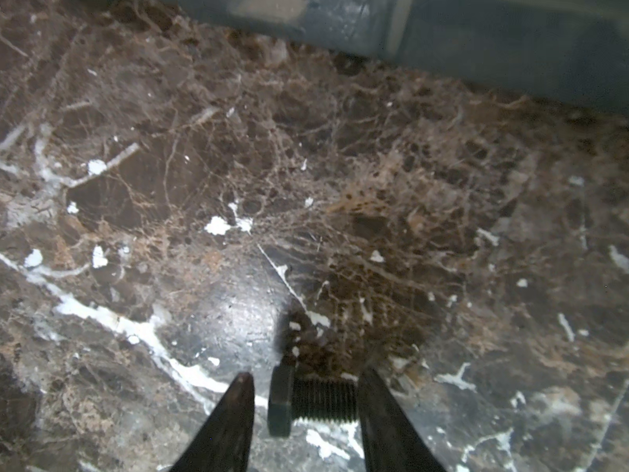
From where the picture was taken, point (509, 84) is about 0.088 m away.
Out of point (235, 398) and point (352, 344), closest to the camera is point (235, 398).
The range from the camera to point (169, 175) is 0.114 m.
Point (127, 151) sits 0.116 m from the camera.
